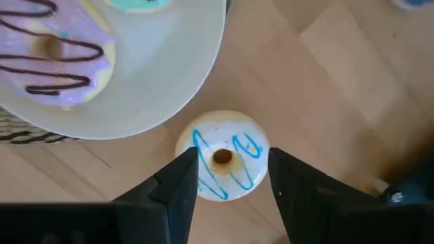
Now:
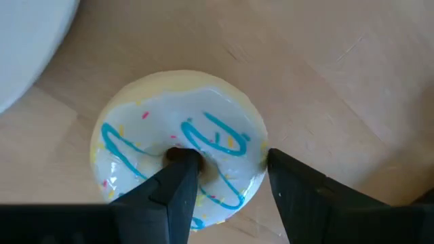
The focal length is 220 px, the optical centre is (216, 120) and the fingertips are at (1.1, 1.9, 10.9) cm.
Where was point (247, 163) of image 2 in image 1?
[259, 163]
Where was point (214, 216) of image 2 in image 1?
[235, 193]
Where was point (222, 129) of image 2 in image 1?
[251, 142]
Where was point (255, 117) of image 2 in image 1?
[267, 139]
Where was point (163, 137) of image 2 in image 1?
[222, 142]
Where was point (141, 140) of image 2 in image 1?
[211, 141]
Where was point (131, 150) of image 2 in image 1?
[204, 146]
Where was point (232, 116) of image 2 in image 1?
[256, 137]
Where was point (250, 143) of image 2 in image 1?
[262, 152]
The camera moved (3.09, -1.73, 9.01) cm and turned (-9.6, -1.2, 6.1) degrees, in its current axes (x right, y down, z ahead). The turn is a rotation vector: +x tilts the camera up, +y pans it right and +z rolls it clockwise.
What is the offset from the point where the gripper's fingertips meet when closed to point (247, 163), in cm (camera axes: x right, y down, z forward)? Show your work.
Match in image 1: (259, 163)
Lens distortion: small
Without the rotation = (259, 163) rotated by (9.6, 1.2, -6.1) degrees = (265, 121)
Parallax in y = 121 − 163 = -42 px
Pixels from centre = 121 − 120 = 1 px
Depth = (focal length × move down − pixels from centre × move ahead) ÷ parallax = (220 × (-1.73) − 1 × 9.01) ÷ (-42) = (-380.6 − 9.01) ÷ (-42) = -389.61 ÷ (-42) = 9.3 cm
Right of the camera = (x − centre x) × depth ÷ focal length = (247 − 216) × 9.3 ÷ 220 = 1.3 cm
Down from the camera = (y − centre y) × depth ÷ focal length = (163 − 120) × 9.3 ÷ 220 = 1.8 cm
Offset = (right, down, depth) − fingertips = (1.3, 1.8, 9.3) − (1.1, 1.9, 10.9) = (0.2, -0.1, -1.6) cm
Would closing now pinch that exact spot? yes
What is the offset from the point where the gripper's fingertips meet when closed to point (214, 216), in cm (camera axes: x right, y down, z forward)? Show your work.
Match in image 1: (235, 193)
Lens distortion: small
Without the rotation = (235, 193) rotated by (9.6, 1.2, -6.1) degrees = (244, 152)
Parallax in y = 152 − 216 = -64 px
Pixels from centre = 152 − 120 = 32 px
Depth = (focal length × move down − pixels from centre × move ahead) ÷ parallax = (220 × (-1.73) − 32 × 9.01) ÷ (-64) = (-380.6 − 288.32) ÷ (-64) = -668.92 ÷ (-64) = 10.5 cm
Right of the camera = (x − centre x) × depth ÷ focal length = (214 − 216) × 10.5 ÷ 220 = -0.1 cm
Down from the camera = (y − centre y) × depth ÷ focal length = (216 − 120) × 10.5 ÷ 220 = 4.6 cm
Offset = (right, down, depth) − fingertips = (-0.1, 4.6, 10.5) − (1.1, 1.9, 10.9) = (-1.2, 2.7, -0.4) cm
Would closing now pinch that exact spot? no
